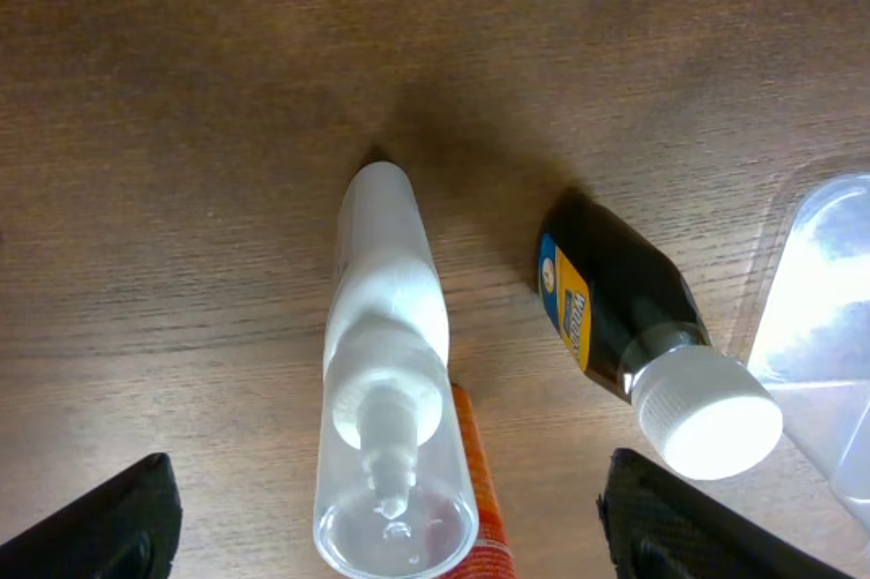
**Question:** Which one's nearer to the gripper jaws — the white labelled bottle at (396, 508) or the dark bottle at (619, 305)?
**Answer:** the white labelled bottle

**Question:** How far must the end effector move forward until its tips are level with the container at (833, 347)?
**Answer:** approx. 149 millimetres

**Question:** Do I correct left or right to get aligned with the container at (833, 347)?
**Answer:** right

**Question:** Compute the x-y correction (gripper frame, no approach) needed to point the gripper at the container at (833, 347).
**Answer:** 216 millimetres to the right / 65 millimetres down

